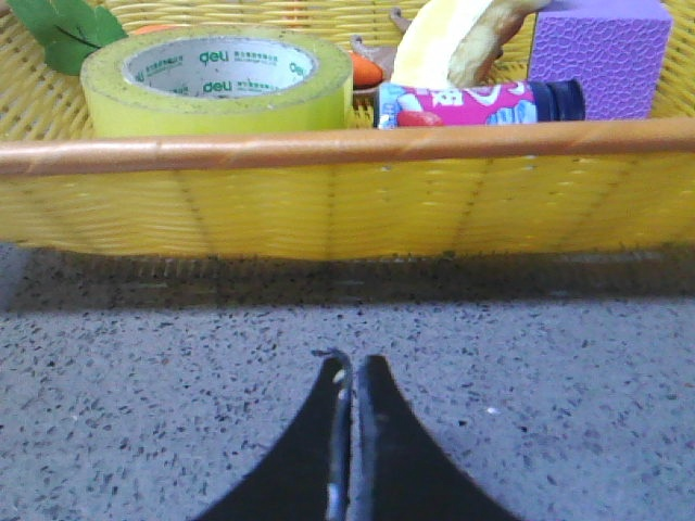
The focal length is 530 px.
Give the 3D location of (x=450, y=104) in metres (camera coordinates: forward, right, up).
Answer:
(0.209, 0.039, 0.057)

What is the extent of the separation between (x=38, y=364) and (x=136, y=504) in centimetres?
6.2

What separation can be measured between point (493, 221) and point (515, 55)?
225 mm

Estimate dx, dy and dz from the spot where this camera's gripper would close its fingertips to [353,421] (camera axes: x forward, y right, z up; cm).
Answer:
(1.0, 0.0, -0.9)

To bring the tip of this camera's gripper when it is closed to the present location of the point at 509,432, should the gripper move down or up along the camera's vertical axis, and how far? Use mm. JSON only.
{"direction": "down", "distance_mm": 22}

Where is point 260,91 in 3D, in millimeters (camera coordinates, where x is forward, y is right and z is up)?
(274, -47, 81)

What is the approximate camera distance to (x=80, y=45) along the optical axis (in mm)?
294

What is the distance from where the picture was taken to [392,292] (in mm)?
202

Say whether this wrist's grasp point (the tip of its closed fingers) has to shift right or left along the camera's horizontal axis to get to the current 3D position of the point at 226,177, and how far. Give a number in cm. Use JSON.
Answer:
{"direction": "left", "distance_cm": 3.6}

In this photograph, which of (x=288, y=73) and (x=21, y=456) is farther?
(x=288, y=73)

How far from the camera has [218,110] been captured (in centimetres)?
19.0

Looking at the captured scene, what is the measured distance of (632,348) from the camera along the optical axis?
0.182 meters

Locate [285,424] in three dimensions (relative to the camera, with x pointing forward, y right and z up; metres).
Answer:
(0.158, -0.020, -0.052)

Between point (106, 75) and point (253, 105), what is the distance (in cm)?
6.5

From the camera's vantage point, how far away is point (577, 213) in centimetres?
17.7

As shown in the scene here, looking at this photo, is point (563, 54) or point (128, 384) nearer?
point (128, 384)

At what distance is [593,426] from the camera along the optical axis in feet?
0.521

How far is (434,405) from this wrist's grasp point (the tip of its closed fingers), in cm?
5.5

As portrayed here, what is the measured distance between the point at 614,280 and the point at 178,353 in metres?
0.164

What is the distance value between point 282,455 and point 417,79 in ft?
0.765

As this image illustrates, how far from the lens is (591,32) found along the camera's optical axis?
256 millimetres

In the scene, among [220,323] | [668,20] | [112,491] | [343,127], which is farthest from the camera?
[668,20]

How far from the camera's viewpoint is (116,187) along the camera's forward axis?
15.4 cm

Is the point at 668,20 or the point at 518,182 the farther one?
the point at 668,20

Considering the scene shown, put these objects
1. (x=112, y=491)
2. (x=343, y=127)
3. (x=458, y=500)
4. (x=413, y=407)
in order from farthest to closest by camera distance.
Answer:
1. (x=343, y=127)
2. (x=413, y=407)
3. (x=112, y=491)
4. (x=458, y=500)

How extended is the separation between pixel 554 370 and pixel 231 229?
0.116 metres

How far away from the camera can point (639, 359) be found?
0.586 ft
